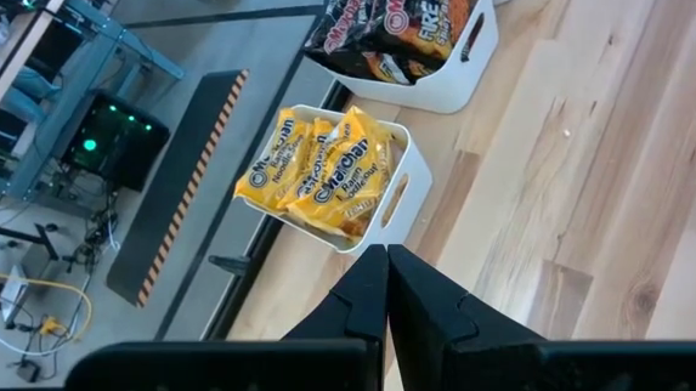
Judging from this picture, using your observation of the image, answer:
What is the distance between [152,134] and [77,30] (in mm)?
687

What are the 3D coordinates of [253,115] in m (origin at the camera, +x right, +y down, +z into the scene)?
(-0.504, -0.424, 2.091)

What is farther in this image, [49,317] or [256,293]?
[49,317]

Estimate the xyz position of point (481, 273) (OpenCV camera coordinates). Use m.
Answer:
(0.126, 0.074, 0.372)

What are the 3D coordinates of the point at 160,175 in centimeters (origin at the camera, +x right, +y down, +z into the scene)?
(-112.2, -12.1, 234.8)

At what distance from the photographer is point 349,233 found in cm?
38.7

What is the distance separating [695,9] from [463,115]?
0.222m

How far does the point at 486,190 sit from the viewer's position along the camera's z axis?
400mm

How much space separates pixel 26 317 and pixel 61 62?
1734 millimetres

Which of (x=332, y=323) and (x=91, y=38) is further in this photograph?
(x=91, y=38)

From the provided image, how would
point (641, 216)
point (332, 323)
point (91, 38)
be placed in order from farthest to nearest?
1. point (91, 38)
2. point (641, 216)
3. point (332, 323)

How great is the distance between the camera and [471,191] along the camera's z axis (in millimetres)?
409

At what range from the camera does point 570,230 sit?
34.5 centimetres

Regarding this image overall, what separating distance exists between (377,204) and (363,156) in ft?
0.159

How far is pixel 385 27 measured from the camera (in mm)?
395

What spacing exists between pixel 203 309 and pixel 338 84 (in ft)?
5.042

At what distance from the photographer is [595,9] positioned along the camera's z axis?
0.409m

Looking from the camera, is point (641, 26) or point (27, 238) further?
point (27, 238)

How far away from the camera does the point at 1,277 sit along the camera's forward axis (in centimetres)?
278.7

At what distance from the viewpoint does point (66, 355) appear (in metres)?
2.265

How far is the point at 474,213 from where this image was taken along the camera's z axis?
0.399 m

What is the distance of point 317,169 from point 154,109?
2.796 m

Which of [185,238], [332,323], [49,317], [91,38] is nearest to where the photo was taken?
[332,323]
